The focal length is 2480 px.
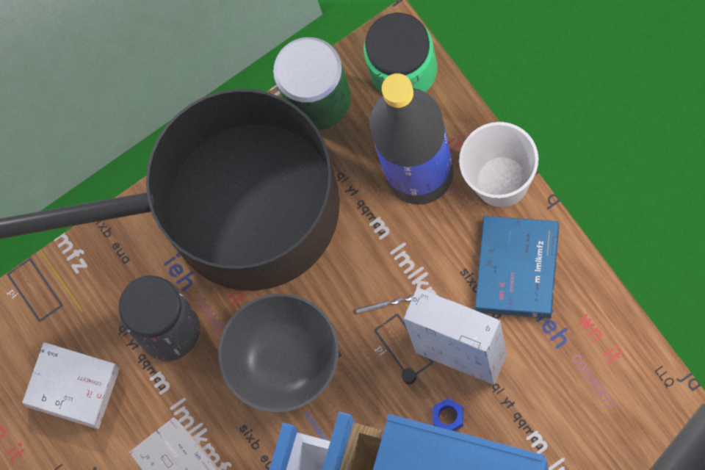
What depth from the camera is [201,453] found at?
253.7 cm

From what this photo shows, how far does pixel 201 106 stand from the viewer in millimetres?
2695

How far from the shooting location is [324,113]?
2.72 meters

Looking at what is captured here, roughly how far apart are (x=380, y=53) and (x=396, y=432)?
0.53 m

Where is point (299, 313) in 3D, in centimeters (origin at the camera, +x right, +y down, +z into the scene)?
(-5.8, 8.5, 270.4)

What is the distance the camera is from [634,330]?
2686mm

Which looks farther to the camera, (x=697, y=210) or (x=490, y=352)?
(x=697, y=210)

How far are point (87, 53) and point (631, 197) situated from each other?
83.3cm

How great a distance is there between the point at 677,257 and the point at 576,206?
16.3cm

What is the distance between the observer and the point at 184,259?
8.945ft

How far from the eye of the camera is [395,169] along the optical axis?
2622 mm

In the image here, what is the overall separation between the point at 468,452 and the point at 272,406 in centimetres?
40.2

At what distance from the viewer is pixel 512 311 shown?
2.69 metres

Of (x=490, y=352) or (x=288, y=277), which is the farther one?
(x=288, y=277)

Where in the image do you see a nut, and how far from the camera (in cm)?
(443, 406), 267.0 cm

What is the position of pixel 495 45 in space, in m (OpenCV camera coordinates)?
(0.212, -0.281, 3.687)

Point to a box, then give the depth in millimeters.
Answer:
(517, 266), 2691 millimeters

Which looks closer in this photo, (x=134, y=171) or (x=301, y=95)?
(x=301, y=95)

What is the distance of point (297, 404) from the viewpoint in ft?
8.76
